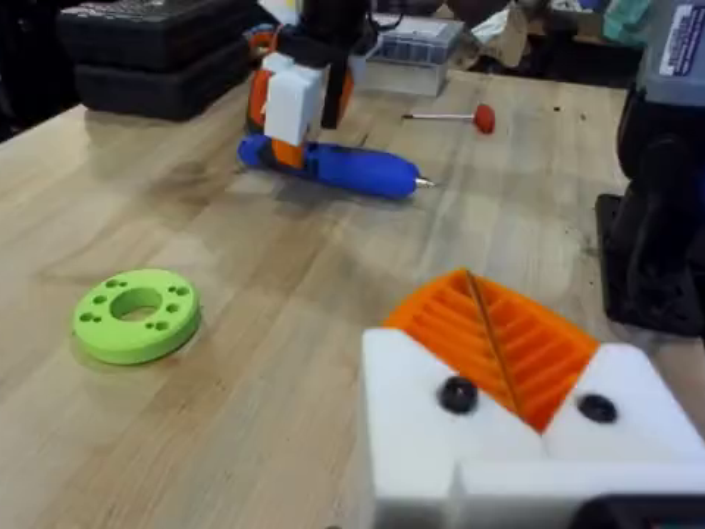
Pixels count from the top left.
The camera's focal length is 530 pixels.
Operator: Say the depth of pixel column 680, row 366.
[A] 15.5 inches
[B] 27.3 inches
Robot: A
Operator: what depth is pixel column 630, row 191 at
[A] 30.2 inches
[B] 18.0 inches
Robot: B
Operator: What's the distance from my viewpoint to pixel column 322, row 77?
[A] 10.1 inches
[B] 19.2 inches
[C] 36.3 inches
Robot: B
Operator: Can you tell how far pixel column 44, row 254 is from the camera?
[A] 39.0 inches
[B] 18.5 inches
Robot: B
